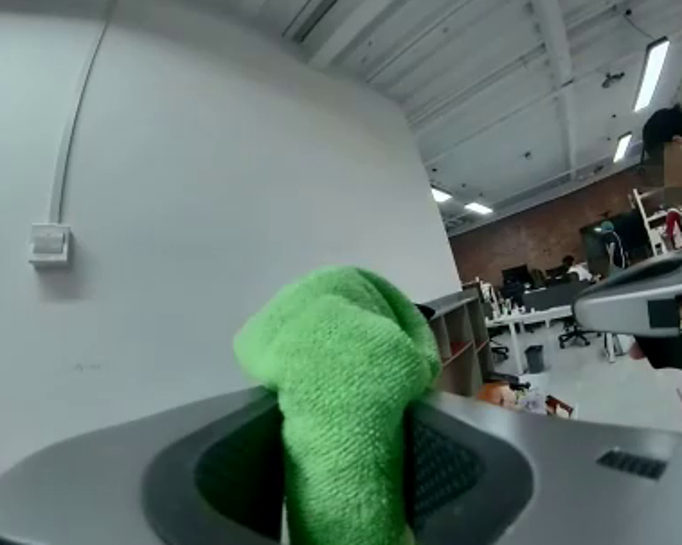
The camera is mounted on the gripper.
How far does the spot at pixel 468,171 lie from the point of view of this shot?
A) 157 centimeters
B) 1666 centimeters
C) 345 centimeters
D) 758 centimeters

C) 345 centimeters

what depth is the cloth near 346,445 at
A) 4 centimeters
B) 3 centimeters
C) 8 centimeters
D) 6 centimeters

C) 8 centimeters

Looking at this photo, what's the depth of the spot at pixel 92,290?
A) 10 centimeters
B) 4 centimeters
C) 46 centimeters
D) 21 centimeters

C) 46 centimeters

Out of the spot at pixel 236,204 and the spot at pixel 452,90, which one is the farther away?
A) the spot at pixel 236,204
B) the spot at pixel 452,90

B) the spot at pixel 452,90

